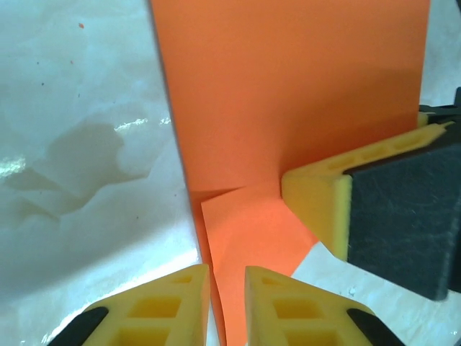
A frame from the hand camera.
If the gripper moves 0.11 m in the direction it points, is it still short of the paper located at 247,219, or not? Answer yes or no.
No.
